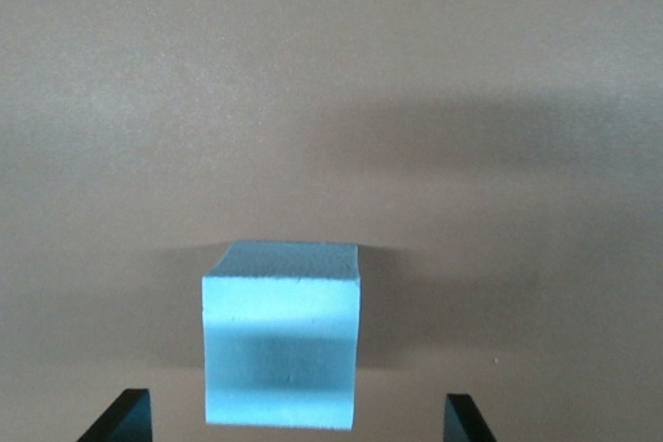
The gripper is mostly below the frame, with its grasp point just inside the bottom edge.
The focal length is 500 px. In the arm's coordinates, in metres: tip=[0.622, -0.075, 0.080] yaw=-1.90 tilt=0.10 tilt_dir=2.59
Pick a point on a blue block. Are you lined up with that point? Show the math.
Blue block: at (281, 302)
Going straight down, the gripper lands at: (303, 388)
Gap right in the image ≈ -0.007 m
Gap up in the image ≈ 0.033 m
Image right, in the arm's axes = (cos(yaw), sin(yaw)) = (cos(-1.90), sin(-1.90)) = (-0.323, -0.946)
Image up, in the arm's axes = (-sin(yaw), cos(yaw)) = (0.946, -0.323)
Move = gap right × image right + gap up × image up = -0.007 × (-0.323, -0.946) + 0.033 × (0.946, -0.323) = (0.033, -0.004) m
New position = tip + move = (0.622, -0.075) + (0.033, -0.004) = (0.655, -0.079) m
Distance to move = √(0.033² + (-0.004)²) = 0.033 m
Lined up (within 0.02 m)? 0.033 ≥ 0.02, so no
